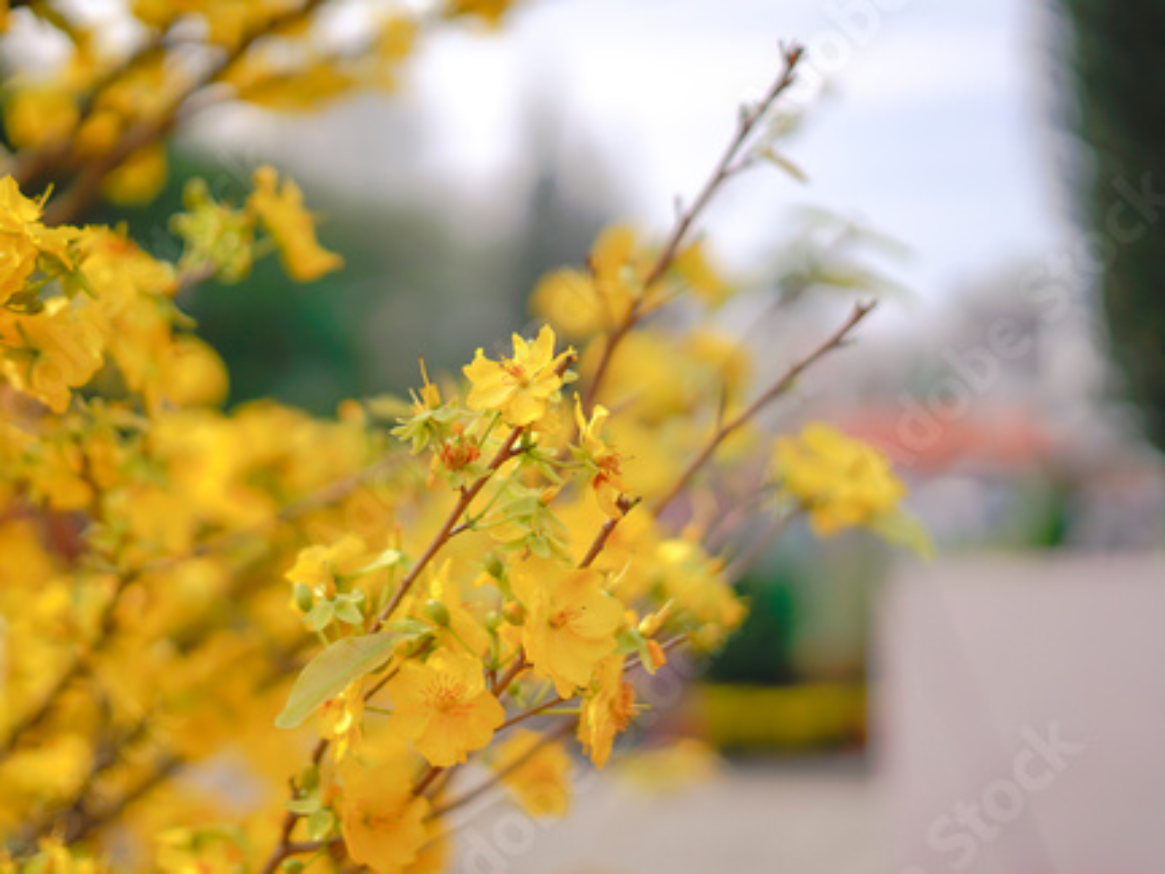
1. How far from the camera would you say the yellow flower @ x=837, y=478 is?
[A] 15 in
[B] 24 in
B
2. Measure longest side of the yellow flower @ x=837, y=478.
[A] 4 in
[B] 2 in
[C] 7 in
B
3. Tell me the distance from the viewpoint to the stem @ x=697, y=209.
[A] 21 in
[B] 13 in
A
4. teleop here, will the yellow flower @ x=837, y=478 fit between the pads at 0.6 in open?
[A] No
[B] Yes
A
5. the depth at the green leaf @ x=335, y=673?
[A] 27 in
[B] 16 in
B
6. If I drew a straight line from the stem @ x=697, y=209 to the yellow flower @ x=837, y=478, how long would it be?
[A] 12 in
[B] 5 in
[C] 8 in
B
